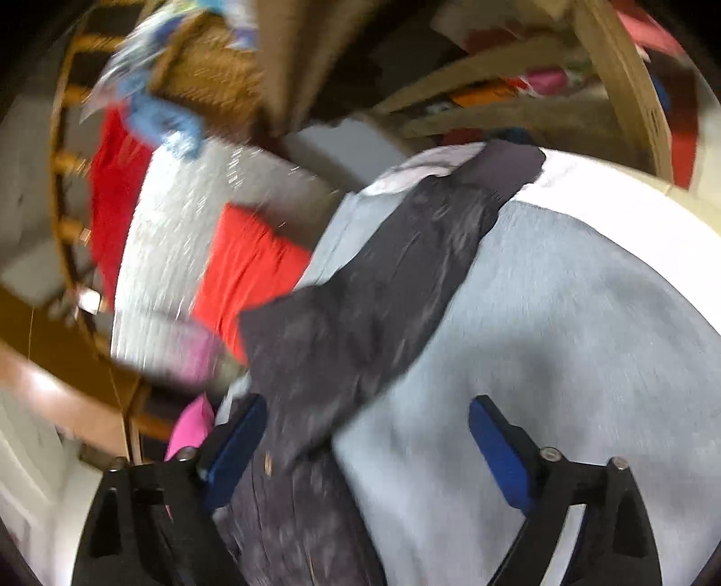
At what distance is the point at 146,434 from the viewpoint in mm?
747

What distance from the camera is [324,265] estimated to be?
0.43 meters

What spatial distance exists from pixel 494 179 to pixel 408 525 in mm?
261

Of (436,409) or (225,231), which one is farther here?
(225,231)

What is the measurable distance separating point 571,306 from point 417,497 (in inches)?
5.57

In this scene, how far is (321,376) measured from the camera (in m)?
0.24

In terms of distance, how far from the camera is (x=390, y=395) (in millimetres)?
202

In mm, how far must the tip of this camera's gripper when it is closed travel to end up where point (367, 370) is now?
91

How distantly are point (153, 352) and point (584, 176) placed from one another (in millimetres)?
1172

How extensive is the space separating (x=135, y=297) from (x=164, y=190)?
0.37m

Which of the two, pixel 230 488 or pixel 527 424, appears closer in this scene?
pixel 230 488

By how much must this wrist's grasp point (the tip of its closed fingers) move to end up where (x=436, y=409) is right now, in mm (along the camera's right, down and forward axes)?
(43, 22, 33)

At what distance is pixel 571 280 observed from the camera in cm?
11.6

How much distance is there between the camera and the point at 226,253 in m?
0.69

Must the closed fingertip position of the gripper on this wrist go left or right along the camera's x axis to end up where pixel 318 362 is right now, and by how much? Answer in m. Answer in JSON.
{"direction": "left", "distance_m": 0.043}

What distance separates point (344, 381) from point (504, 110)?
0.50 m

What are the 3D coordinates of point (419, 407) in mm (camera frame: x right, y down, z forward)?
(36, 61, 174)

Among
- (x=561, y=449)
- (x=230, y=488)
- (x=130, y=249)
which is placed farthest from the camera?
(x=130, y=249)

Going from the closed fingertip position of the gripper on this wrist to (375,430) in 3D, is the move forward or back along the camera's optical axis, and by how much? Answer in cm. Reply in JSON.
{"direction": "forward", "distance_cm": 7.0}

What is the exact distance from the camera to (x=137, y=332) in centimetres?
74.0

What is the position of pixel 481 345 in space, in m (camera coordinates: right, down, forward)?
(0.068, 0.018, 0.153)

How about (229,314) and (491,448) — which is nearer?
(491,448)

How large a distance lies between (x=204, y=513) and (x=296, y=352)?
0.21 meters

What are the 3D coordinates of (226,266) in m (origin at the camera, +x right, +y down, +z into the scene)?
(-0.381, -0.135, 0.690)

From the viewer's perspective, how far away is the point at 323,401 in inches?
8.89

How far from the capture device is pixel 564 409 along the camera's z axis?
0.10 metres

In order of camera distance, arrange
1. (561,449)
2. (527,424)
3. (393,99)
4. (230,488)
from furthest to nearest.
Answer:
(393,99)
(527,424)
(561,449)
(230,488)
